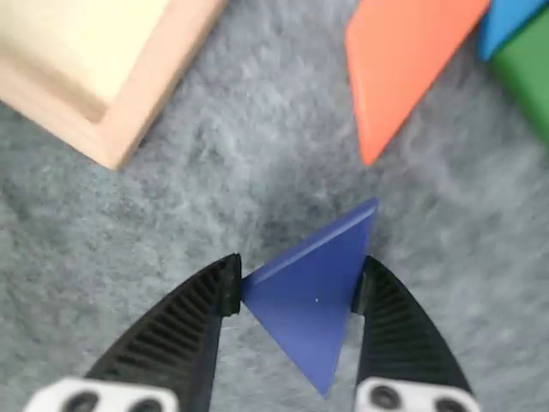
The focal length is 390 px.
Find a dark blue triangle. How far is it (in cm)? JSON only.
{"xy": [313, 297], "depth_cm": 11.6}
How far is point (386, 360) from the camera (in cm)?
8.4
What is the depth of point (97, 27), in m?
0.102
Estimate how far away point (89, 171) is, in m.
0.120
